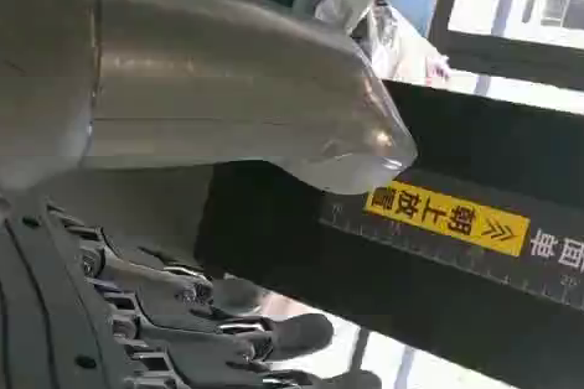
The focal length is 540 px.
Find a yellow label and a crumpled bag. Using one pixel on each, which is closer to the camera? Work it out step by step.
Yellow label: pixel (448, 214), depth ≈ 31.7 cm
Crumpled bag: pixel (360, 3), depth ≈ 42.5 cm
Depths: 31.7 < 42.5
Closer: yellow label
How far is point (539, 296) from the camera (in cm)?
28.7
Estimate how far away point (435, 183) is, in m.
0.32
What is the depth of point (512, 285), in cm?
29.5
